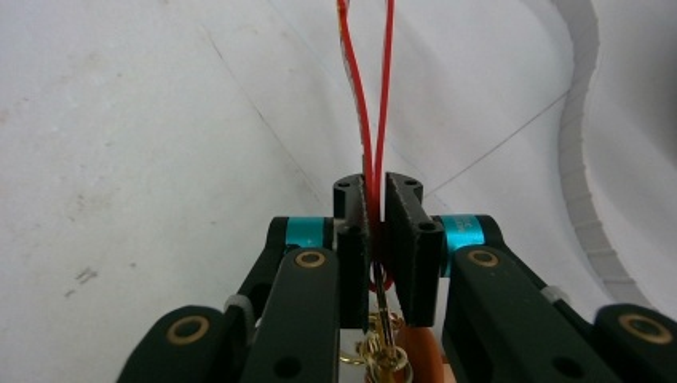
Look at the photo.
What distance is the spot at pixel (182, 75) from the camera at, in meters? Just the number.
0.163

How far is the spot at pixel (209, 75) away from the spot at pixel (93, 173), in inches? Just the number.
2.7

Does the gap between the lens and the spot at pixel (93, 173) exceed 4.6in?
yes

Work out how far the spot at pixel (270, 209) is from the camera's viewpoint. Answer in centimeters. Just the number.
14.2

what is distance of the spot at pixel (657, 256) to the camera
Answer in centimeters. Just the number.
11.3

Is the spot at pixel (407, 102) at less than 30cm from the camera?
yes

